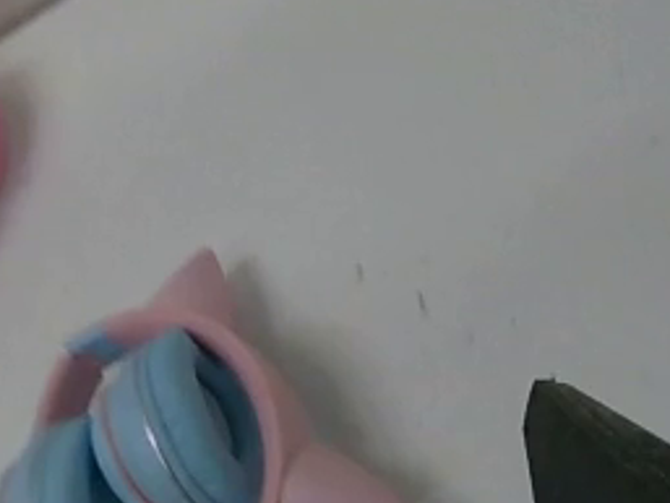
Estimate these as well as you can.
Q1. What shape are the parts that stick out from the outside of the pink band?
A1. Pointed, like cat ears

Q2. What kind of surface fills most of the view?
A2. It is a plain, pale whitish-grey surface with a few small dark marks.

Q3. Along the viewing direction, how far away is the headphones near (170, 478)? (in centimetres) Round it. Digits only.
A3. 39

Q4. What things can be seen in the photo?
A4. There are pink and blue headphones, a dark gripper part at the lower right, a blurry pink thing at the left edge, and part of something brownish in the top left corner.

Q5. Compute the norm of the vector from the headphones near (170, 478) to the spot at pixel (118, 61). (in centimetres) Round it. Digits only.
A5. 31

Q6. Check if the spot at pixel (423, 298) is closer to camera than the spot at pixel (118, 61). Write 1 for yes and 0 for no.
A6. 1

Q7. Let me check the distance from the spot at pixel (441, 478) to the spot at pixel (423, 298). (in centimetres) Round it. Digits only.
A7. 8

